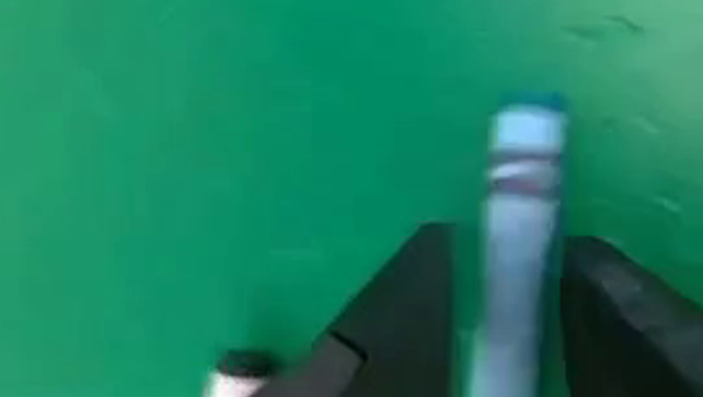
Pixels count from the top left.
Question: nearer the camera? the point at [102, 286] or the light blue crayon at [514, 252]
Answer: light blue crayon at [514, 252]

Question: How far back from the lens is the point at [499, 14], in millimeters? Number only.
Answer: 116

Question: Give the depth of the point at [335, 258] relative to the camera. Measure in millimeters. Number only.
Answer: 120

